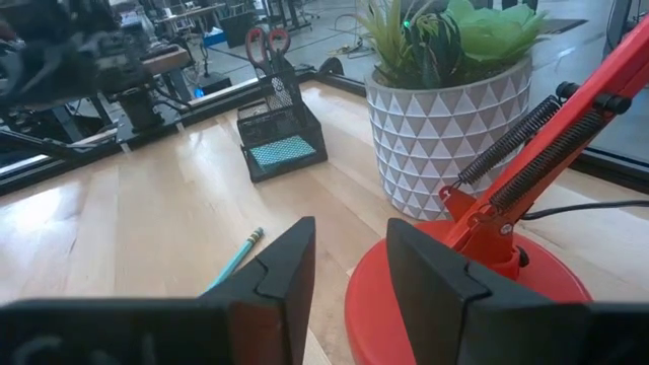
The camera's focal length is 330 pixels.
[INFO] the organizer near (282, 137) lateral side vs the fingertips: Left
[INFO] TCP advance needed to reach the organizer near (282, 137): 372 millimetres
